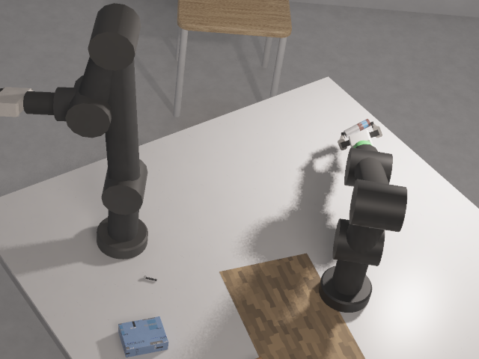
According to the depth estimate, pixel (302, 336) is 2.18 m from the camera.
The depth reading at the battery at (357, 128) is 2.55 m.
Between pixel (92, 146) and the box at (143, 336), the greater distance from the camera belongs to pixel (92, 146).
